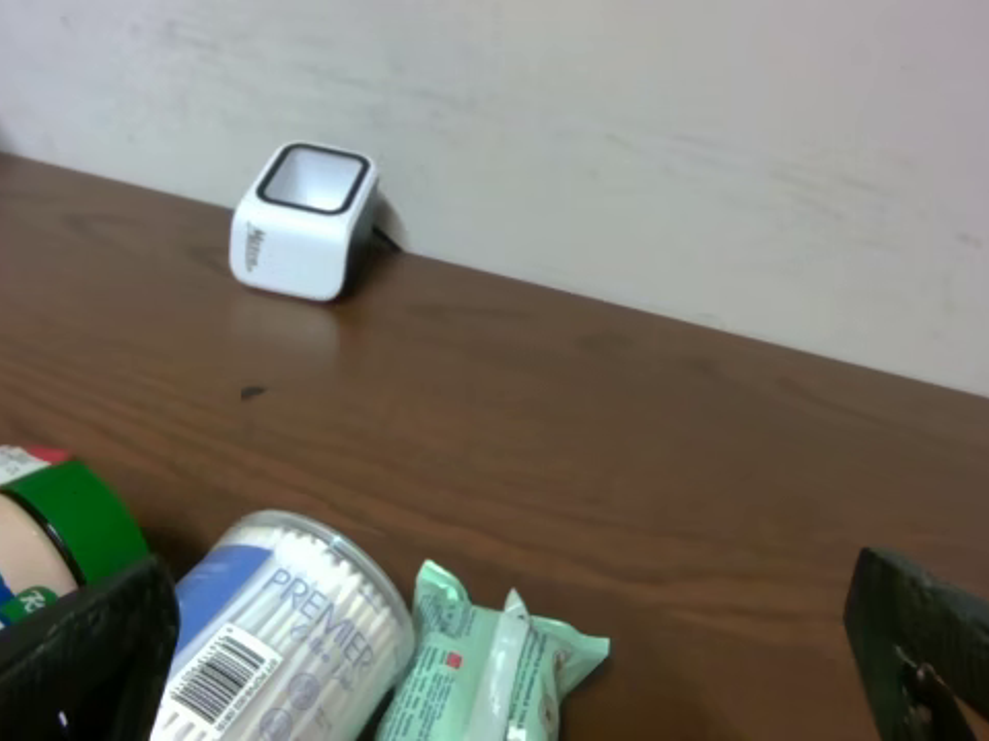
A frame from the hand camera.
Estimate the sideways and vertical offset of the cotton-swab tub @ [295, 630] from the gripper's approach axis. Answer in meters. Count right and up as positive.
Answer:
(-0.059, -0.078)
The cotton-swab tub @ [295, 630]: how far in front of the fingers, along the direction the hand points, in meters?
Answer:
0.071
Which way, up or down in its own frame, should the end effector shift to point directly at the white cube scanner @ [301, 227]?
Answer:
down
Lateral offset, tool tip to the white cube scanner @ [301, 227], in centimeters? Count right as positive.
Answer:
-14.7
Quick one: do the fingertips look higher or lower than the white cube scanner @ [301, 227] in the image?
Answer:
lower
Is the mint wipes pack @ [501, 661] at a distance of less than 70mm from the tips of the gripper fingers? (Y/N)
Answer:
N
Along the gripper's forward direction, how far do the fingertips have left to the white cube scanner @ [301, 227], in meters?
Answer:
0.413
